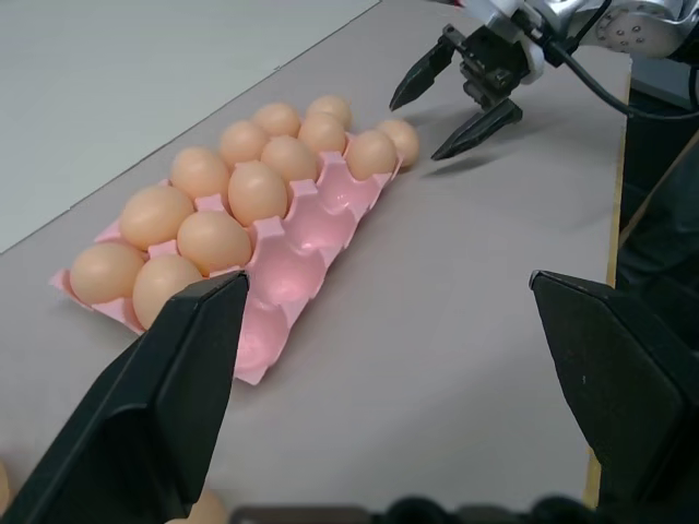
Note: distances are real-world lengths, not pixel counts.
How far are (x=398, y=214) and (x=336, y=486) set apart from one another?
199 millimetres

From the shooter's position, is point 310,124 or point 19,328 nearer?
point 19,328

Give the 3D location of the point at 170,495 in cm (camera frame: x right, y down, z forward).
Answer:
(-2.8, 3.7, 6.8)

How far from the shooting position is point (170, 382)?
0.063 metres

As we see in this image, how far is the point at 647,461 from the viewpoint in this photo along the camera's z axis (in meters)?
0.065

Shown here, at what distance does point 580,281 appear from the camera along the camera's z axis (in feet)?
0.291

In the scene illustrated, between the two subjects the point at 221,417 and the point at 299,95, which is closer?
the point at 221,417

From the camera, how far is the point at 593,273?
30.2 cm

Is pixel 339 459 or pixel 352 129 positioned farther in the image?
pixel 352 129

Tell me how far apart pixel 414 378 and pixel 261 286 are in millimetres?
100

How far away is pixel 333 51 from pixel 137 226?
0.379 m

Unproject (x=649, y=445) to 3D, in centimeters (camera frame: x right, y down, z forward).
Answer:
(4.5, 2.8, 6.4)

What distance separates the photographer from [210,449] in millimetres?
78

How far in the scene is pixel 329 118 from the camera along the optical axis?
1.111 ft

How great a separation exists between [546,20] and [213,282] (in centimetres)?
34.5

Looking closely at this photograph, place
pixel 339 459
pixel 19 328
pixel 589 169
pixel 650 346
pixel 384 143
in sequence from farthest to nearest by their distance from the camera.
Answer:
pixel 589 169, pixel 384 143, pixel 19 328, pixel 339 459, pixel 650 346

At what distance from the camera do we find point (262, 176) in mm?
275

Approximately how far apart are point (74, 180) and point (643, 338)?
1.223 feet

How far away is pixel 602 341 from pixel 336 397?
16.7 cm

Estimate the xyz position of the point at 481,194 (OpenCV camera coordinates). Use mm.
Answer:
(108, -57, 353)

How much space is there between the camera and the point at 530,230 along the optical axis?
0.328 metres

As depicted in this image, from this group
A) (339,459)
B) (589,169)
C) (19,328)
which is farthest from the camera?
(589,169)

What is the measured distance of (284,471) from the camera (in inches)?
7.87
